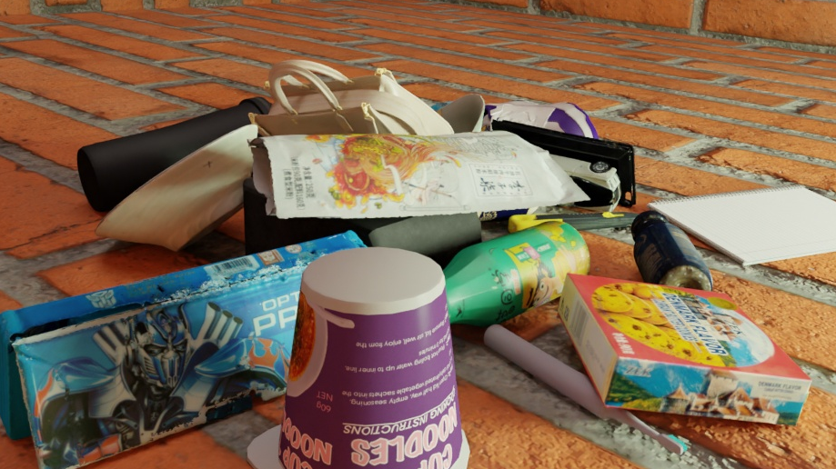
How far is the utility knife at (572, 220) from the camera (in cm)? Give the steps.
Opposite edges: (508, 224), (633, 220)
Physical size parallel to the image plane ≈ 14.0 cm
Size in the image = √((633 - 508)² + (224 - 220)²) = 125 px
Focal length ≈ 830 px
Distance from the camera = focal length × physical size / size in the image = 830 × 14.0 / 125 = 93.0 cm
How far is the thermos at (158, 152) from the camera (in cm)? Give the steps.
Opposite edges: (89, 204), (263, 97)
Physical size parallel to the image plane ≈ 23.2 cm
Size in the image = √((263 - 89)² + (204 - 97)²) = 204 px
Distance from the camera = focal length × physical size / size in the image = 830 × 23.2 / 204 = 94.4 cm
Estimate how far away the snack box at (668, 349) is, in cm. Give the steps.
Opposite edges: (572, 343), (803, 370)
Physical size parallel to the image plane ≈ 17.2 cm
Size in the image = √((803 - 572)² + (370 - 343)²) = 233 px
Distance from the camera = focal length × physical size / size in the image = 830 × 17.2 / 233 = 61.3 cm
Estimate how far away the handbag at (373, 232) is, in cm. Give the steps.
Opposite edges: (244, 216), (480, 233)
Physical size parallel to the image plane ≈ 22.6 cm
Size in the image = √((480 - 244)² + (233 - 216)²) = 237 px
Distance from the camera = focal length × physical size / size in the image = 830 × 22.6 / 237 = 79.1 cm
